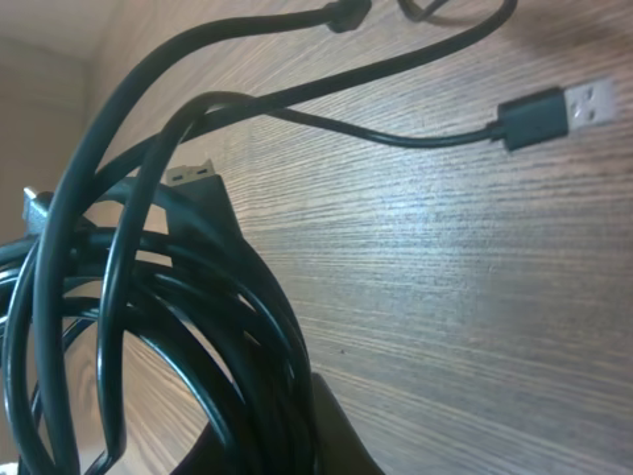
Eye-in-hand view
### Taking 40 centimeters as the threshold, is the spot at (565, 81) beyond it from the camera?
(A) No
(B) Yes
(A) No

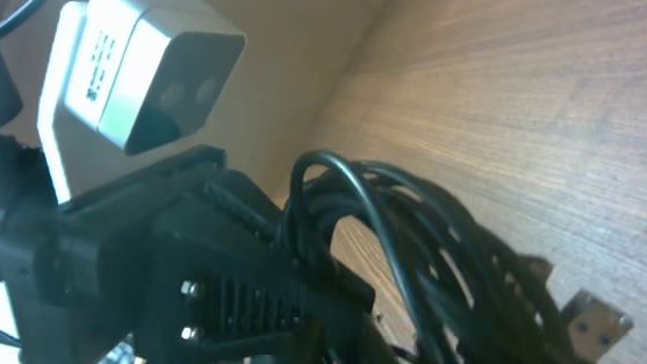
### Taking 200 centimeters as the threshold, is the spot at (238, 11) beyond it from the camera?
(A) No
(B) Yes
(A) No

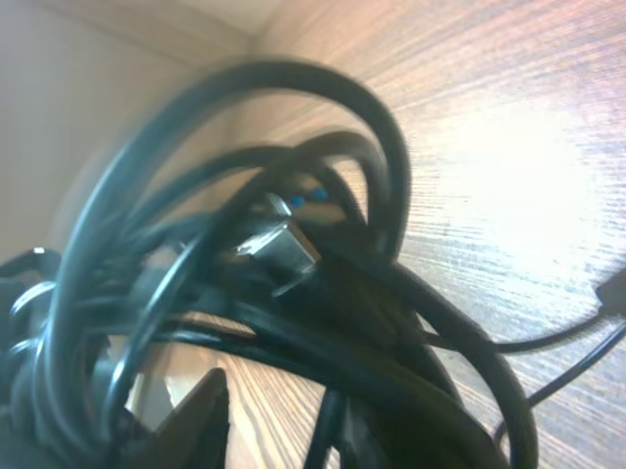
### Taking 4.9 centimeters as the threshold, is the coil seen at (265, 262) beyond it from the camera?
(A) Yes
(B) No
(A) Yes

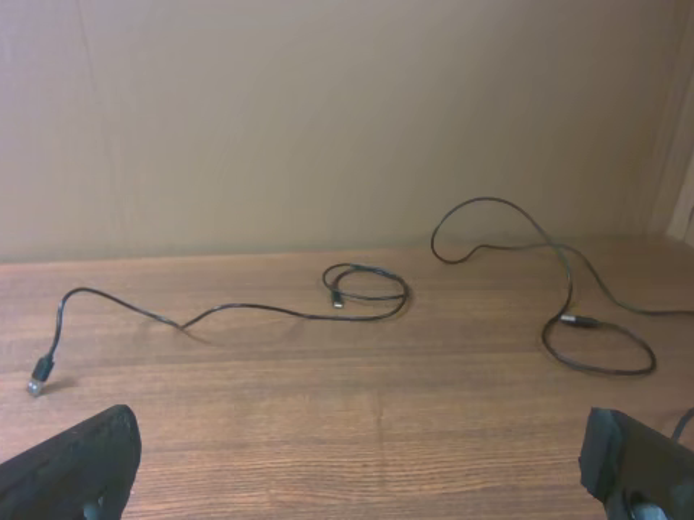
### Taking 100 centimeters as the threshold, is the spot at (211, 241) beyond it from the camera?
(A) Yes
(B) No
(B) No

